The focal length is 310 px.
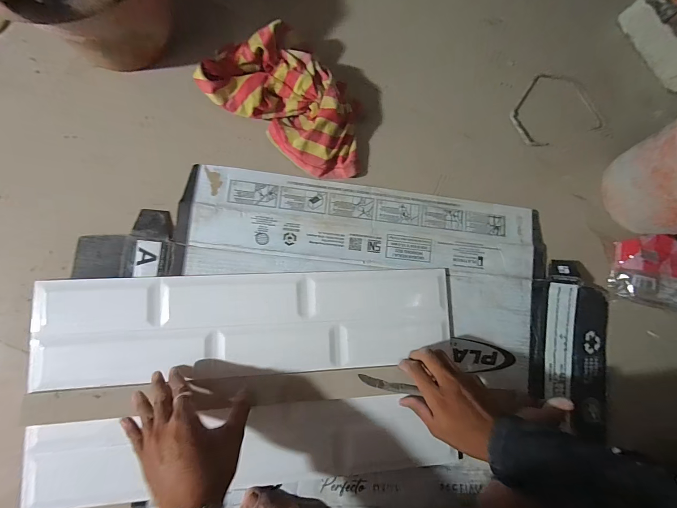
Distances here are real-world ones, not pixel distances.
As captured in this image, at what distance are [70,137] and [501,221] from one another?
0.699 m

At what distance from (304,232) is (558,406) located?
1.388 feet

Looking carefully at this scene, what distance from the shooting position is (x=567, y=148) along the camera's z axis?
55.3cm

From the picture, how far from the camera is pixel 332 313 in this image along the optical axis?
1.558 ft

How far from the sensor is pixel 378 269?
1.638 feet

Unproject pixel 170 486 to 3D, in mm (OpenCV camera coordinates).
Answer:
(-165, 228, 302)

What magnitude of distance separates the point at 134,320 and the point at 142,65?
0.393 m

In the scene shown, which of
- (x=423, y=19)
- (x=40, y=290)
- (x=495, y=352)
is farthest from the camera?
(x=423, y=19)

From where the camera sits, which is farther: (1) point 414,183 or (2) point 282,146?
(1) point 414,183

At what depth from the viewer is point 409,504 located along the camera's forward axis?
0.467 metres

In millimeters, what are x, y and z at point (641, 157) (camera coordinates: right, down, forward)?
(475, -151, 481)

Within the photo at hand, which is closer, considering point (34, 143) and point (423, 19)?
point (34, 143)

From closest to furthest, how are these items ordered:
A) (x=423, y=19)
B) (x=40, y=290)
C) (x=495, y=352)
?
(x=40, y=290) → (x=495, y=352) → (x=423, y=19)

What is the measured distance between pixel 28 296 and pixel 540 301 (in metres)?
0.783

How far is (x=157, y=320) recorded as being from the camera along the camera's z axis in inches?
17.20

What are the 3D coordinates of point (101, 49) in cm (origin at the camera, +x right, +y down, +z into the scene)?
(-32.0, -27.6, 41.6)

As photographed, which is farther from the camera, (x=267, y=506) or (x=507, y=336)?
(x=507, y=336)

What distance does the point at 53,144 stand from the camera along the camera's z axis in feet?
1.503

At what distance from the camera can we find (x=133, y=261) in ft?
1.478

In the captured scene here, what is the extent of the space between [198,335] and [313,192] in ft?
0.908

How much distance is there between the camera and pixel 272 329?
1.502ft

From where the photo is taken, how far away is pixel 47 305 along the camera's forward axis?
419 millimetres

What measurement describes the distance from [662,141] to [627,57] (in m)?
0.270
